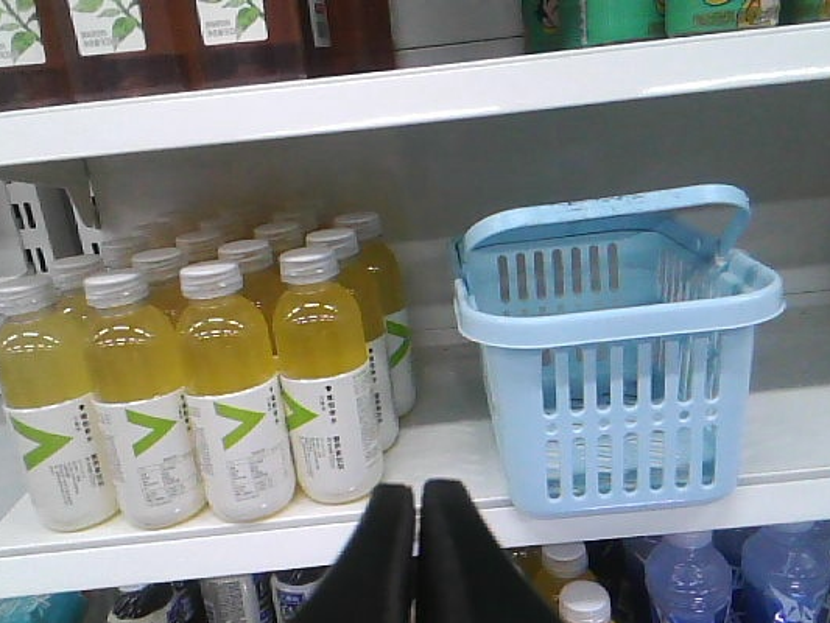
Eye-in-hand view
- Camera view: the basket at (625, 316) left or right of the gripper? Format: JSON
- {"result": "right"}
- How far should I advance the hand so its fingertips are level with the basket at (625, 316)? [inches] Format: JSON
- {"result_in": 12.3}
